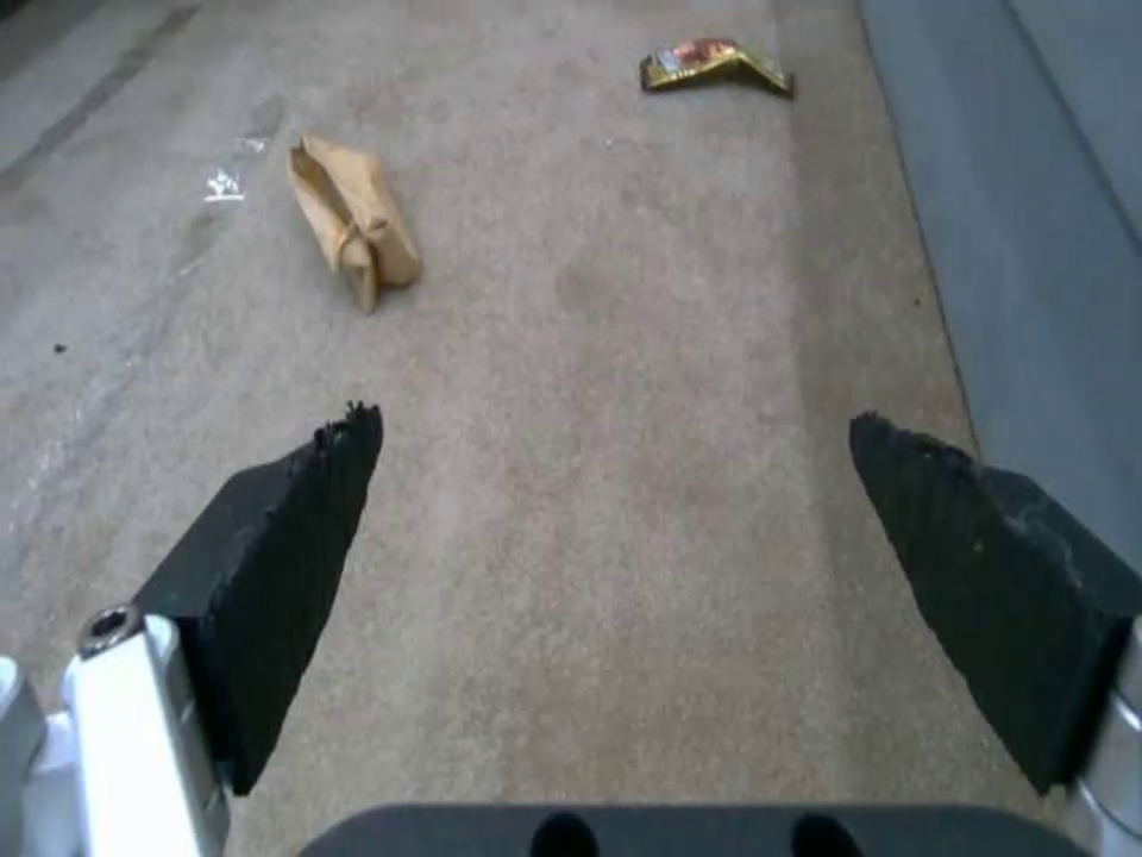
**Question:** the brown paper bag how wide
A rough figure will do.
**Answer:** 9 centimetres.

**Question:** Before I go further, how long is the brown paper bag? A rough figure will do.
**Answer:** 16 centimetres.

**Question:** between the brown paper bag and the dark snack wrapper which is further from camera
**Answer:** The dark snack wrapper.

